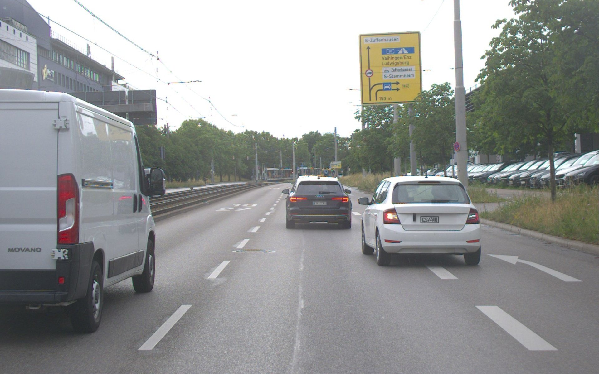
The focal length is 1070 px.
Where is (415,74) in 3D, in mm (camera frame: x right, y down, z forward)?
(6218, -5686, 56469)

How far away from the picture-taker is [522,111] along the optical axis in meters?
29.3

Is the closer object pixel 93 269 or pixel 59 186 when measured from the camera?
pixel 59 186

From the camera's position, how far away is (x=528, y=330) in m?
10.3

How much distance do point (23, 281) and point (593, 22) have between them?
15480 millimetres

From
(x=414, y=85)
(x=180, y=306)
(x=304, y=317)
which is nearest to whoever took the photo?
(x=304, y=317)

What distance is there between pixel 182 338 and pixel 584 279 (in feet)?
24.9

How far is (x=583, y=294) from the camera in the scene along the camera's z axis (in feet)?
43.2

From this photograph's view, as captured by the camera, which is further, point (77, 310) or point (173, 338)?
point (173, 338)

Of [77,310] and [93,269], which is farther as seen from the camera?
[93,269]

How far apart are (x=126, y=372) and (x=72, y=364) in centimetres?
62

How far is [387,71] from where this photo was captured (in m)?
56.6

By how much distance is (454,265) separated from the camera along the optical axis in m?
17.2

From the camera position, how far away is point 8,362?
8.52 meters

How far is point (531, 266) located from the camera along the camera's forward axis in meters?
17.1

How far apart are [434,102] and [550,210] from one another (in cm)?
2603

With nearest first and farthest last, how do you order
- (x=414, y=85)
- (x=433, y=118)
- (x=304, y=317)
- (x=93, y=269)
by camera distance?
(x=93, y=269)
(x=304, y=317)
(x=433, y=118)
(x=414, y=85)

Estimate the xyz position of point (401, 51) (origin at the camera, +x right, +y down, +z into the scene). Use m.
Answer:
(5.47, -6.91, 56.50)

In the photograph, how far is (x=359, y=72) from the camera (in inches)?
2232

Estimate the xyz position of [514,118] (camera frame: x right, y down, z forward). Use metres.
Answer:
(5.92, -1.76, 29.19)

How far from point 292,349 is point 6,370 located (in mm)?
2357

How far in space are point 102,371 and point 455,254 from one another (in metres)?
8.92

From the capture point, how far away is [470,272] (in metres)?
16.1
